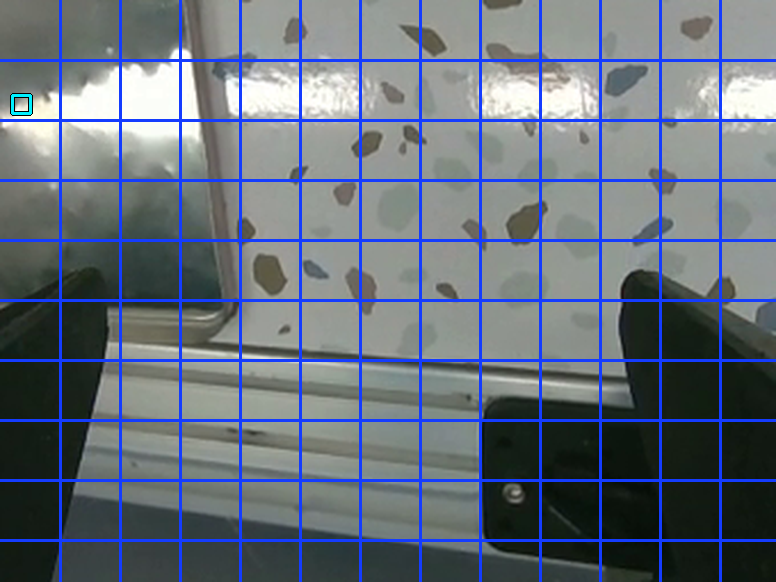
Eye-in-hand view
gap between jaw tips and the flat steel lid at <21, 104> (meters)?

About 0.285 m.

